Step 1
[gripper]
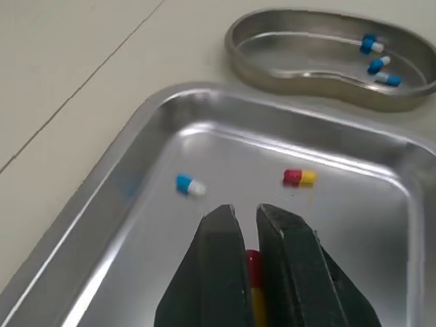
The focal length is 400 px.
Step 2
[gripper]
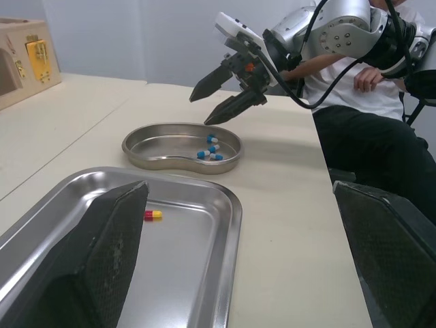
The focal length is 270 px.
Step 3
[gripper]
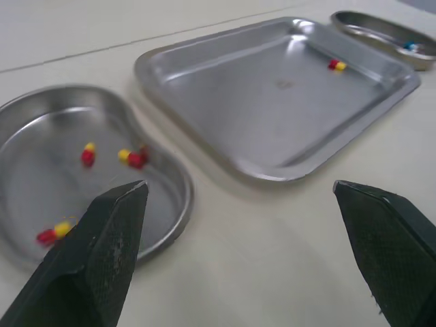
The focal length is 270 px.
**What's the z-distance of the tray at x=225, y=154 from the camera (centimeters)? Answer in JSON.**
{"value_cm": 19.3}

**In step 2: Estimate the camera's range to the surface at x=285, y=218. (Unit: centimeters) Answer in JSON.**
{"value_cm": 30.9}

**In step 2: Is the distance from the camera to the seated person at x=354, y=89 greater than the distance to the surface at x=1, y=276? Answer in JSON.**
{"value": true}

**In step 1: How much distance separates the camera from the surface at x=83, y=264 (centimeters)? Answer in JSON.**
{"value_cm": 20.0}

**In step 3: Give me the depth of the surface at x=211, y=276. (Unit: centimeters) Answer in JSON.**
{"value_cm": 16.1}

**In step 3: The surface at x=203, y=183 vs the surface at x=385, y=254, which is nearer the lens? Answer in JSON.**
{"value": "surface at x=385, y=254"}

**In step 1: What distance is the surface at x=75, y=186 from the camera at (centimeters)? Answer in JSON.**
{"value_cm": 24.3}

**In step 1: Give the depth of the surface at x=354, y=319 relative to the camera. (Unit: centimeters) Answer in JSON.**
{"value_cm": 6.4}

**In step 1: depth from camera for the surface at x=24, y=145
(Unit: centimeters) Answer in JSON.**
{"value_cm": 26.6}

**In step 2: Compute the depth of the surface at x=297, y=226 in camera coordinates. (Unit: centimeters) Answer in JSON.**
{"value_cm": 29.9}

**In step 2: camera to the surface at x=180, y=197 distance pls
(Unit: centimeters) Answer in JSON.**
{"value_cm": 31.6}

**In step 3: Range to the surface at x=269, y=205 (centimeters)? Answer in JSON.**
{"value_cm": 19.7}

